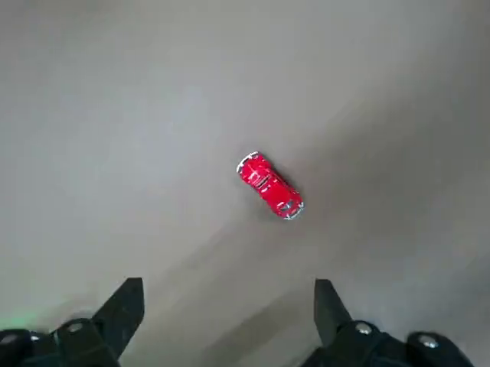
<question>I'd like to know the width of the red toy car. In cm, please. No need to be exact.</question>
<answer>around 4 centimeters</answer>
<question>How long is the red toy car? In cm, please. No need to be exact.</question>
<answer>around 12 centimeters</answer>
